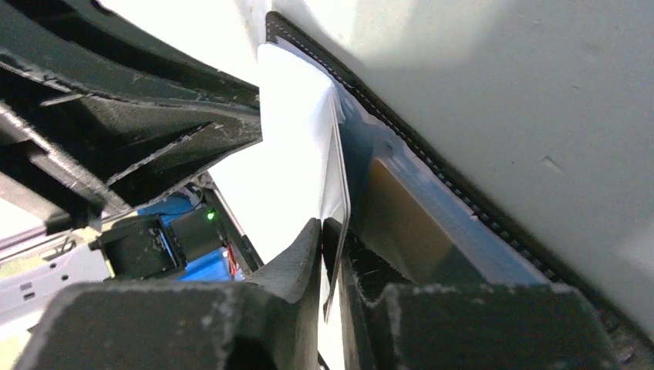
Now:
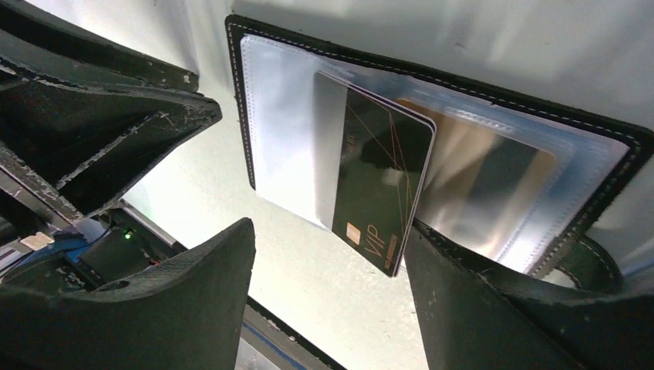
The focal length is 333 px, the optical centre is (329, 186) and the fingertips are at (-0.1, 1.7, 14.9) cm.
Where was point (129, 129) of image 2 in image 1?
[181, 137]
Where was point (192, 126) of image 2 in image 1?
[247, 138]
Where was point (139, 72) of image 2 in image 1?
[203, 85]
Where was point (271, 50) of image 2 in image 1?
[295, 59]
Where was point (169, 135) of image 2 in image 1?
[222, 144]
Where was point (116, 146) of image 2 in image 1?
[166, 151]
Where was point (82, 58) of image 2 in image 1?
[148, 69]
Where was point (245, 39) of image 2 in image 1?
[275, 43]
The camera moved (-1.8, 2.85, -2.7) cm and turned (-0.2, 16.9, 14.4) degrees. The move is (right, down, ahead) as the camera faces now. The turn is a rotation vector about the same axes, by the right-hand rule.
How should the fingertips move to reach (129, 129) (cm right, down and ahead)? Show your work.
Same point in image 1: (181, 137)
Lens distortion: small
Corrected for the turn = (181, 137) rotated by (0.2, -16.9, -14.4) degrees = (32, 186)
Shift in x = 32 - 129 = -97 px
Pixels from centre = 32 - 329 = -297 px
Depth = (focal length · move right - pixels from centre · move ahead) / shift = (333 · (-1.8) - (-297) · (-2.7)) / (-97) = (-599.4 - 801.9) / (-97) = -1401.3 / (-97) = 14.4 cm
Right of the camera ≈ -8.8 cm
Down from the camera ≈ -2.5 cm
From the fingertips = (right, down, depth) - fingertips = (-8.8, -2.5, 14.4) - (-0.1, 1.7, 14.9) = (-8.7, -4.2, -0.5) cm
Between the fingers? no
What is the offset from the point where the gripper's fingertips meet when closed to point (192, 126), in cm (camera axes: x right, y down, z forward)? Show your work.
Same point in image 1: (247, 138)
Lens distortion: small
Corrected for the turn = (247, 138) rotated by (0.2, -16.9, -14.4) degrees = (121, 169)
Shift in x = 121 - 192 = -71 px
Pixels from centre = 121 - 329 = -208 px
Depth = (focal length · move right - pixels from centre · move ahead) / shift = (333 · (-1.8) - (-208) · (-2.7)) / (-71) = (-599.4 - 561.6) / (-71) = -1161 / (-71) = 16.4 cm
Right of the camera = (x - centre x) · depth / focal length = (192 - 329) · 16.4 / 333 = -6.7 cm
Down from the camera = (y - centre y) · depth / focal length = (126 - 186) · 16.4 / 333 = -3.0 cm
From the fingertips = (right, down, depth) - fingertips = (-6.7, -3.0, 16.4) - (-0.1, 1.7, 14.9) = (-6.6, -4.7, 1.5) cm
Between the fingers? no
